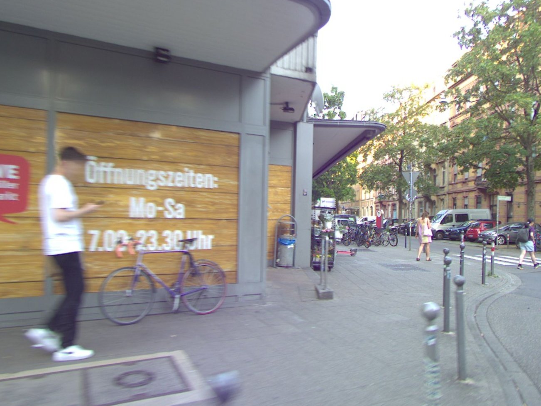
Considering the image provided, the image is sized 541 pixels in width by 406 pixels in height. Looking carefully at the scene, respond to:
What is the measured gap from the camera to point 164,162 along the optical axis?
564 cm

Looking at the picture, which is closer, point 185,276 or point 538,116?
point 185,276

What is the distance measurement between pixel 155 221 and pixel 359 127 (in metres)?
6.57

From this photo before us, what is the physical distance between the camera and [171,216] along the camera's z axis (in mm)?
5648

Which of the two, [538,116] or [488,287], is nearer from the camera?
[488,287]

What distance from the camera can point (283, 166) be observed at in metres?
9.79

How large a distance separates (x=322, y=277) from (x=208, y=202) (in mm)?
3336

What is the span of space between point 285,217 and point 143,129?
4906mm

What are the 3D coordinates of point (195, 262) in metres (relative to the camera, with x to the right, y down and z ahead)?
(-1.01, 0.78, 5.60)

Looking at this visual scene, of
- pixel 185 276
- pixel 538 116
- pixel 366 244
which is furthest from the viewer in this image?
pixel 538 116

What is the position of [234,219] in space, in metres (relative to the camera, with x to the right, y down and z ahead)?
(-0.53, 0.23, 6.07)

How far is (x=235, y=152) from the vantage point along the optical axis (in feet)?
19.9

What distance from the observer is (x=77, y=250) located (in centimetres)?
424

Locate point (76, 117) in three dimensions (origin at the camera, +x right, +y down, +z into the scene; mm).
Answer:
(-2389, -1008, 5175)

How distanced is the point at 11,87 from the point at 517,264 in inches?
547

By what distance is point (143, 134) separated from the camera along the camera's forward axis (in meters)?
5.52

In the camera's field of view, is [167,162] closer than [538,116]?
Yes

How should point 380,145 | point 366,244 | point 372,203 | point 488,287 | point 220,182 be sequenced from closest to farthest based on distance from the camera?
1. point 220,182
2. point 488,287
3. point 366,244
4. point 380,145
5. point 372,203

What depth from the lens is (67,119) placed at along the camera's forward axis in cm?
512

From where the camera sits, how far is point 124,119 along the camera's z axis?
5413mm

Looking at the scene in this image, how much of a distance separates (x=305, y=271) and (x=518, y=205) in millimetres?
31775

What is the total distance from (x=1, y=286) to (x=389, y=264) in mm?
9445

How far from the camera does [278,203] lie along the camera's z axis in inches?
383
